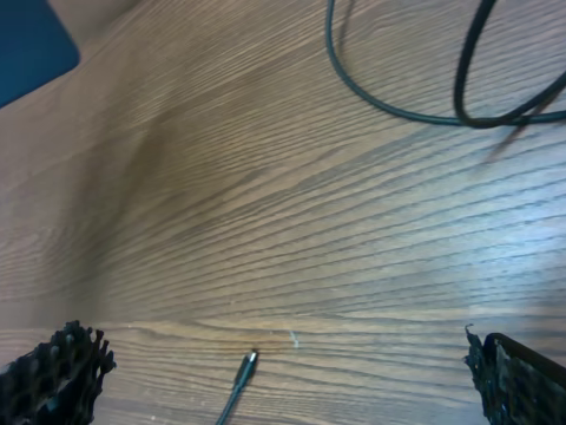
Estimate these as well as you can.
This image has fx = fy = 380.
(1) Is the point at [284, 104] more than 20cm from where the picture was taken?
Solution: yes
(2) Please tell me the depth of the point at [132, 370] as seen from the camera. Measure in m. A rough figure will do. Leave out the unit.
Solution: 0.37
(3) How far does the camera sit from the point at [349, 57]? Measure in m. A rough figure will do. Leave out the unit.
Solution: 0.29
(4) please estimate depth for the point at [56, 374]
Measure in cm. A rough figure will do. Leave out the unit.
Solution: 8
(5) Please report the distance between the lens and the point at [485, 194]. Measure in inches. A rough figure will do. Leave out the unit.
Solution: 9
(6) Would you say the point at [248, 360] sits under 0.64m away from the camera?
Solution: yes
